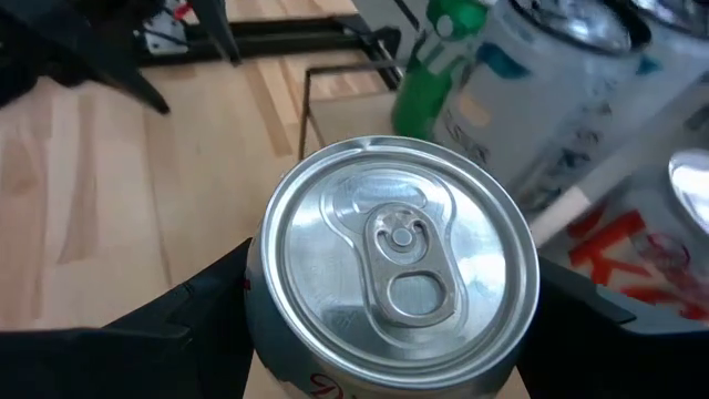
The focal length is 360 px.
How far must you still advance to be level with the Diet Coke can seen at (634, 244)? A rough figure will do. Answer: About 3 cm, forward only.
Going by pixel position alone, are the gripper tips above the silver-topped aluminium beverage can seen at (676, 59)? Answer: No.
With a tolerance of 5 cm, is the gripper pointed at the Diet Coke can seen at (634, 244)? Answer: No.
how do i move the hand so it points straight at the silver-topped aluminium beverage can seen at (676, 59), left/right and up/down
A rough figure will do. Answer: Adjust 12 cm right and 6 cm up.
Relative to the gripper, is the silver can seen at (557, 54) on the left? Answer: No.
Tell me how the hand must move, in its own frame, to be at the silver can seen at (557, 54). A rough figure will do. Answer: Move 6 cm right, 6 cm up and 3 cm forward.
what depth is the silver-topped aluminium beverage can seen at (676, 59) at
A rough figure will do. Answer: Depth: 14 cm.
